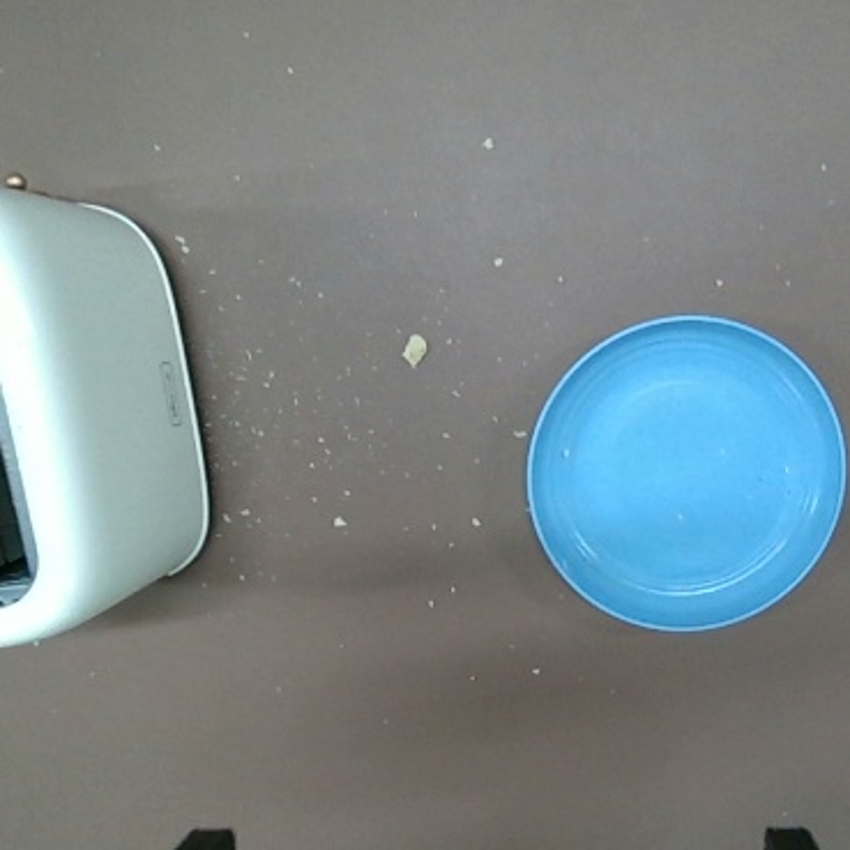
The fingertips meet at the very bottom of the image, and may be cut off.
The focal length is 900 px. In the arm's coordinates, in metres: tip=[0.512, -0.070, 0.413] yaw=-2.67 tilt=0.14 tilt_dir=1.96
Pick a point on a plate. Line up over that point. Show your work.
Plate: pixel (687, 443)
Spot straight below the gripper: (551, 463)
Error right in the image ≈ 0.086 m
Error up in the image ≈ 0.010 m
Image right, in the arm's axes = (cos(yaw), sin(yaw)) = (cos(-2.67), sin(-2.67)) = (-0.891, -0.454)
Image up, in the arm's axes = (-sin(yaw), cos(yaw)) = (0.454, -0.891)
Move = error right · image right + error up · image up = 0.086 · (-0.891, -0.454) + 0.010 · (0.454, -0.891) = (-0.072, -0.048) m
Goal = tip + move = (0.512, -0.070) + (-0.072, -0.048) = (0.440, -0.118) m
Length of the move = √((-0.072)² + (-0.048)²) = 0.087 m
Lined up already (within 0.02 m)? 0.087 ≥ 0.02, so no
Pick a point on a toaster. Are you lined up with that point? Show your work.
Toaster: pixel (17, 309)
Spot straight below the gripper: (551, 463)
Error right in the image ≈ -0.236 m
Error up in the image ≈ 0.100 m
Image right, in the arm's axes = (cos(yaw), sin(yaw)) = (cos(-2.67), sin(-2.67)) = (-0.891, -0.454)
Image up, in the arm's axes = (-sin(yaw), cos(yaw)) = (0.454, -0.891)
Move = error right · image right + error up · image up = -0.236 · (-0.891, -0.454) + 0.100 · (0.454, -0.891) = (0.256, 0.018) m
Goal = tip + move = (0.512, -0.070) + (0.256, 0.018) = (0.768, -0.052) m
Length of the move = √(0.256² + 0.018²) = 0.257 m
Lined up (within 0.02 m)? 0.257 ≥ 0.02, so no
